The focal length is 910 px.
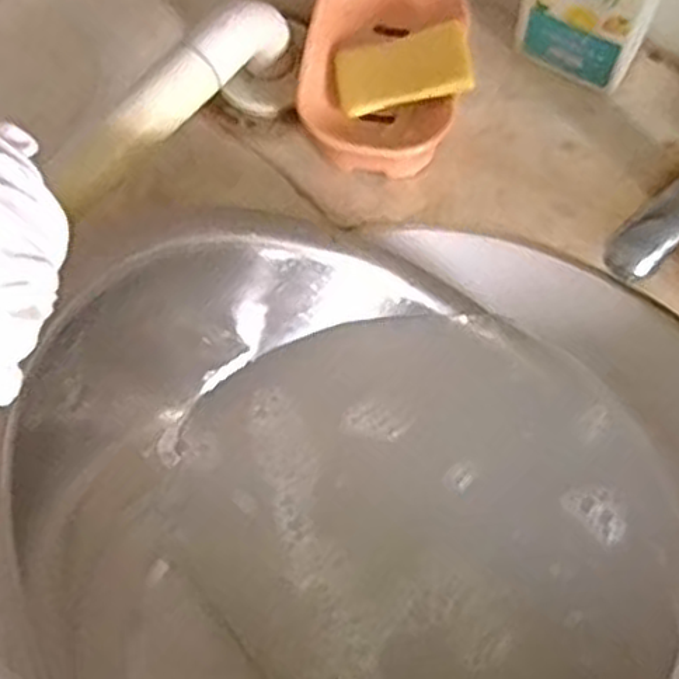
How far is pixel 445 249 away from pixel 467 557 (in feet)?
0.701

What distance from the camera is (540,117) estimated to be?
61.1 centimetres

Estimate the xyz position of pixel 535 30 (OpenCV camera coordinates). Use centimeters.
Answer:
(13.0, -20.4, 59.7)

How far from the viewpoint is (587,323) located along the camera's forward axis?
0.600 m

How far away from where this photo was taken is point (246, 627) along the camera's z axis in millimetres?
440

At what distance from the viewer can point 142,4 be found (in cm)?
66.0

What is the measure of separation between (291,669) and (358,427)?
12.6cm

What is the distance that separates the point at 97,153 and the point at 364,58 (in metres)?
0.179

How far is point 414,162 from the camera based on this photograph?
23.64 inches

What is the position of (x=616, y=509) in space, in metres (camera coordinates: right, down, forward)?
(0.145, 0.089, 0.468)

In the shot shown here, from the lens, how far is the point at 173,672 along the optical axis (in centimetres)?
41.8

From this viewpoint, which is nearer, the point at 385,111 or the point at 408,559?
the point at 408,559

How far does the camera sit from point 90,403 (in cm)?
40.9

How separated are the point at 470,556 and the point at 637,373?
21.4 centimetres

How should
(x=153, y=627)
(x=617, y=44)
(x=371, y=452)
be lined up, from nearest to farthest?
(x=153, y=627)
(x=371, y=452)
(x=617, y=44)

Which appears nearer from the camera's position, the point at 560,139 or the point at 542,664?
the point at 542,664

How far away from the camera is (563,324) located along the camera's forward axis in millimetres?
605

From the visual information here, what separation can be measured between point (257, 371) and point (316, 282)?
0.061 metres

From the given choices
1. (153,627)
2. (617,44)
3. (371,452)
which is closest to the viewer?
(153,627)

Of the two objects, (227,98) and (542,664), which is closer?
(542,664)

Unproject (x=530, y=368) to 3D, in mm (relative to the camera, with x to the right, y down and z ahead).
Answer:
(105, 16, 496)

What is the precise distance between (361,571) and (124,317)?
167 mm

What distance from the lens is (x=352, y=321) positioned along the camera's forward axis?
0.509 metres
